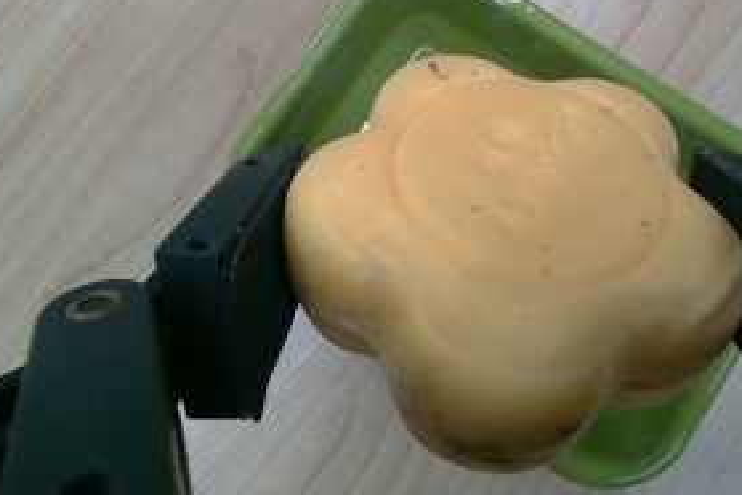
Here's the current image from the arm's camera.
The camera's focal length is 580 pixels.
Input: in the picture, is the flower-shaped orange soap bar down or up relative to the green dish at pixel (424, 3)?
Output: down
Input: In the robot's view, is the flower-shaped orange soap bar narrower than 5 inches?
Output: Yes
Input: Depth check: is the green dish at pixel (424, 3) closer to or farther from the camera than the flower-shaped orange soap bar is? Answer closer or farther.
Output: farther
Input: left or right: which way must the flower-shaped orange soap bar shift to be centred horizontally in the frame?
Output: left
